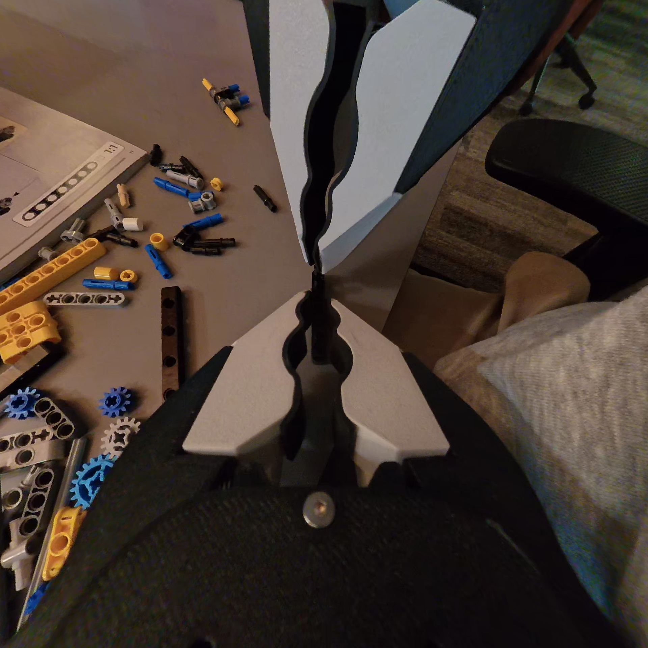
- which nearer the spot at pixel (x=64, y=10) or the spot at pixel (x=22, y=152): The spot at pixel (x=22, y=152)
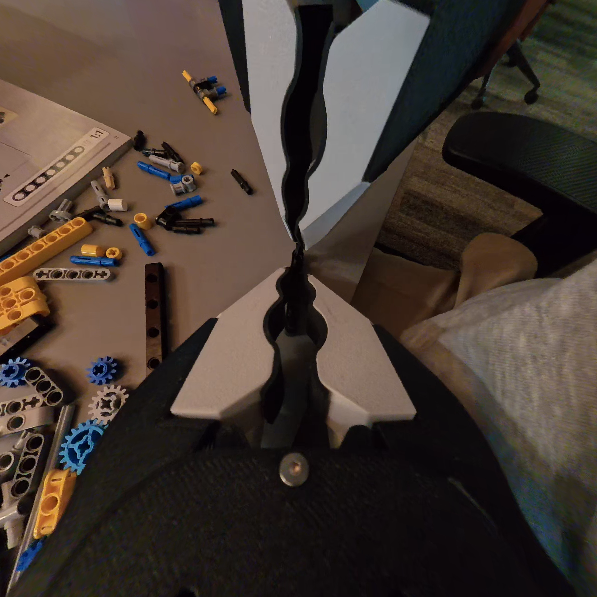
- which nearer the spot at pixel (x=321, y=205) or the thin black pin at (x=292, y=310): The spot at pixel (x=321, y=205)
